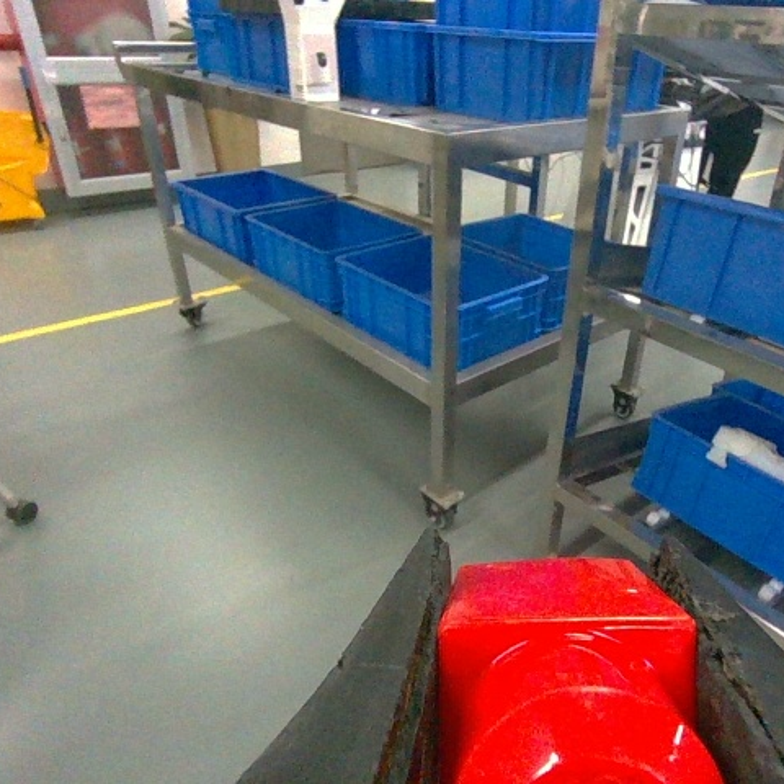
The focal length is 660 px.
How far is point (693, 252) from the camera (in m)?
1.004
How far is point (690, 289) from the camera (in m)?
1.021
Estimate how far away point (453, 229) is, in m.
1.194
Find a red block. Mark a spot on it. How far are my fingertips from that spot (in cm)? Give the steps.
Where the fingertips would meet: pixel (541, 557), depth ~ 10.1 cm
Red block: pixel (569, 654), depth ~ 7.5 cm
Ahead = object depth - fingertip depth = 7.5 - 10.1 = -2.6 cm
Right of the fingertips ~ 0.1 cm
Down from the fingertips ~ 0.5 cm
Total distance = sqrt(ahead**2 + right**2 + down**2) = sqrt((-2.6)**2 + 0.1**2 + 0.5**2) = 2.6 cm
